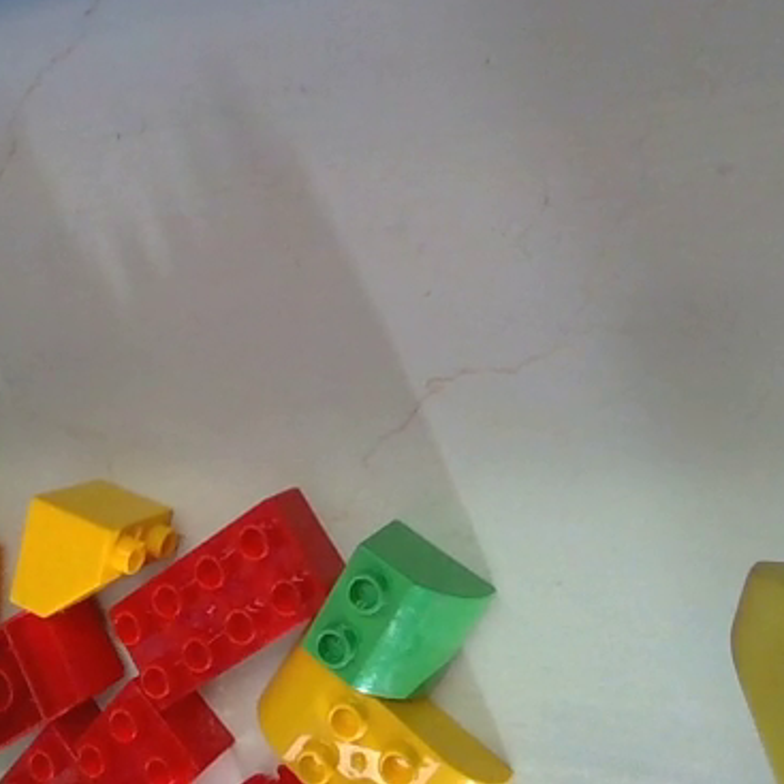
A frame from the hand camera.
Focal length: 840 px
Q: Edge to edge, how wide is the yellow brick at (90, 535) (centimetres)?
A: ~4.2 cm
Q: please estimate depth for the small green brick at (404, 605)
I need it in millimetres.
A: ~194 mm
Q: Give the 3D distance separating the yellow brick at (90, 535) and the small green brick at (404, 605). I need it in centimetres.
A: ~8.7 cm
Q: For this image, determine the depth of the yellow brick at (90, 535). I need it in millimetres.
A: ~226 mm
